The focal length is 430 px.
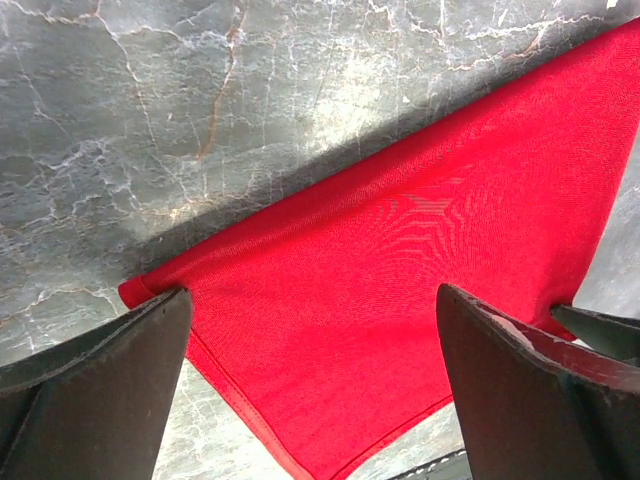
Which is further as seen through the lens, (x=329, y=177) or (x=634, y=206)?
(x=634, y=206)

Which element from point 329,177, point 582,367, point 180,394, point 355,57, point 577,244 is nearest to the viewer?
point 582,367

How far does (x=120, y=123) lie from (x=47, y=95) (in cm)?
1.7

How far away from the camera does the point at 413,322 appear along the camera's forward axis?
0.233 meters

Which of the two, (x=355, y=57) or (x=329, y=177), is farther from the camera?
(x=329, y=177)

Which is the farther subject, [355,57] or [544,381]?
[355,57]

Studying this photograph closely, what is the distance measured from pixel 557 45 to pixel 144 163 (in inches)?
6.56

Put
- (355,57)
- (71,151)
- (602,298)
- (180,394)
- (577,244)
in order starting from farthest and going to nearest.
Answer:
(602,298) → (577,244) → (180,394) → (355,57) → (71,151)

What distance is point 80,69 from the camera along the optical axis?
0.331 feet

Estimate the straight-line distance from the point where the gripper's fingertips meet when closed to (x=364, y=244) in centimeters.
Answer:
4.1

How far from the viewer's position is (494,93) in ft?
0.559

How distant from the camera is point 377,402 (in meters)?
0.266

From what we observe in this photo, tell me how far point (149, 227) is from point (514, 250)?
197mm

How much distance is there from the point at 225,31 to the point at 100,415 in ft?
0.314

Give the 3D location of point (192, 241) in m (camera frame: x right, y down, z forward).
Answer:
(-0.042, 0.001, 0.142)

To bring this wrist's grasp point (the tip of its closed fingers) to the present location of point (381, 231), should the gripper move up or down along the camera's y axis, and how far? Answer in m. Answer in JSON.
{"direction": "up", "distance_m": 0.023}

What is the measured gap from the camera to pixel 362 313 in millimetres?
206

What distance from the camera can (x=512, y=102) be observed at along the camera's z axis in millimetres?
171

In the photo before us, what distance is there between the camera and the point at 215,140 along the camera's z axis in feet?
0.415

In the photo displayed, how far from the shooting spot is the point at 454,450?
1.319ft

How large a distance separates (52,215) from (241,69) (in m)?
0.065

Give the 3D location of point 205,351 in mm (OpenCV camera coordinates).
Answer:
(-45, 43, 167)

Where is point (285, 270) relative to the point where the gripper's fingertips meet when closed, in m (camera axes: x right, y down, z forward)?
(-0.010, -0.007, 0.016)

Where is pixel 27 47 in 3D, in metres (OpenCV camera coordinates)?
(-0.065, -0.042, 0.094)

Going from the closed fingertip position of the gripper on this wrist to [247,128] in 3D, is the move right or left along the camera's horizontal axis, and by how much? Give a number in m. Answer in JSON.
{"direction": "left", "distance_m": 0.018}

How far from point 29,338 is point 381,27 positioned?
145mm

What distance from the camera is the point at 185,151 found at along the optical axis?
4.88 inches
